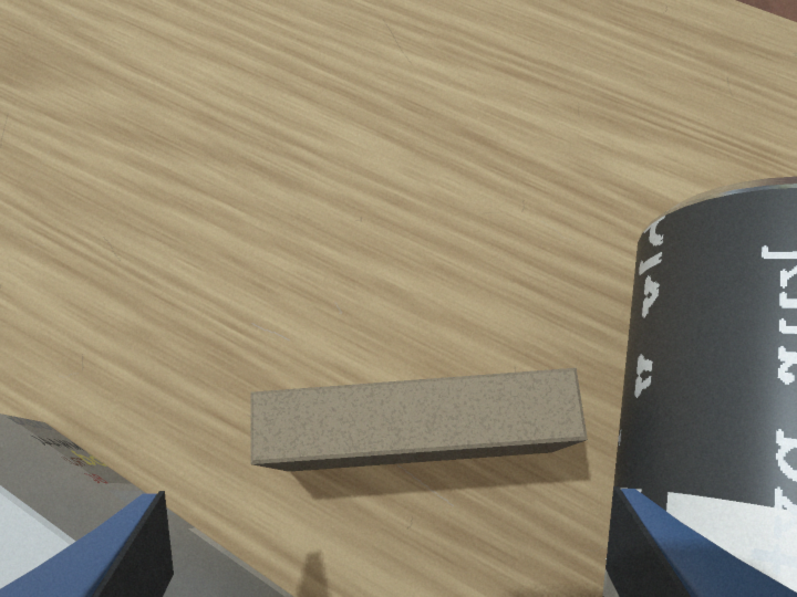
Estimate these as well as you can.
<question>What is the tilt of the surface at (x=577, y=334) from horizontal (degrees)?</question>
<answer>0 degrees</answer>
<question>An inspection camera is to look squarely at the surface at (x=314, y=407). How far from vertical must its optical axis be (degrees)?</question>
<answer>0 degrees</answer>
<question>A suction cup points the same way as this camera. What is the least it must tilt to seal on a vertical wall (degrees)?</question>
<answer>72 degrees</answer>
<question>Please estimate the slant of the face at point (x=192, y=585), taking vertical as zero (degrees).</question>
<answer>0 degrees</answer>
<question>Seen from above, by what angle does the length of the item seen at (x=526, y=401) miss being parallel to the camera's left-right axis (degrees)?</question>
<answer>4 degrees</answer>
